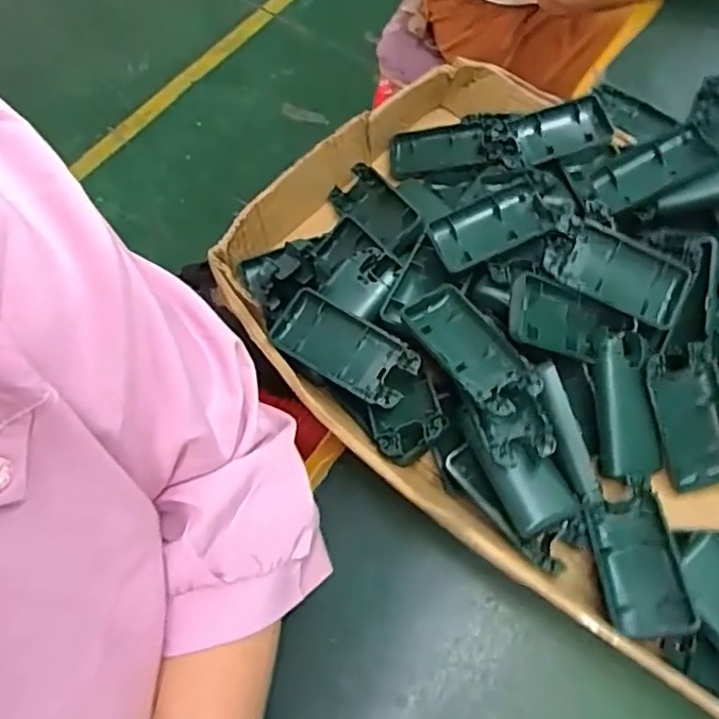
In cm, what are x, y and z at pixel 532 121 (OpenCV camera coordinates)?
(14.1, -19.1, 48.3)

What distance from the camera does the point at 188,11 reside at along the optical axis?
1.70 m

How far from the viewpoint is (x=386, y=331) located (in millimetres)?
401

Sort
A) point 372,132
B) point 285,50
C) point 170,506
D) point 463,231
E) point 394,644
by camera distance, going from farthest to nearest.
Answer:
point 285,50, point 372,132, point 463,231, point 394,644, point 170,506

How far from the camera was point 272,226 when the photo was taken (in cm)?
47.4

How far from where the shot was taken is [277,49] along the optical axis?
1611 mm

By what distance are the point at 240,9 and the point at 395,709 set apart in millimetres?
1743

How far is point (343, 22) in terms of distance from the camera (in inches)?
62.89

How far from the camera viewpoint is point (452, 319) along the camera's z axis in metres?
0.40

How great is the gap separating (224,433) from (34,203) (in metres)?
0.14

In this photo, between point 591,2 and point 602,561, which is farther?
point 591,2

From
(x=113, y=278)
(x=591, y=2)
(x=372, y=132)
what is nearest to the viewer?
(x=113, y=278)

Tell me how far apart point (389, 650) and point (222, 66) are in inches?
61.96

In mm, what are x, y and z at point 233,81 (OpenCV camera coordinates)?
(-309, -705, 1595)

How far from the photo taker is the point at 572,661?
1.182 ft

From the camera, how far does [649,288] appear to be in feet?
1.29

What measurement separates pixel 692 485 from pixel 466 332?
7.17 inches

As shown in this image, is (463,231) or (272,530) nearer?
(272,530)

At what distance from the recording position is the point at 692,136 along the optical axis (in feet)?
1.34

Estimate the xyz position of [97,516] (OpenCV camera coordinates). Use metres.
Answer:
(-0.107, 0.065, 0.267)

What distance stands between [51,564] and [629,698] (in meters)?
0.32

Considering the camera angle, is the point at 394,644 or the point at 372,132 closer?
the point at 394,644

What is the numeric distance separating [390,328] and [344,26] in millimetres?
1457
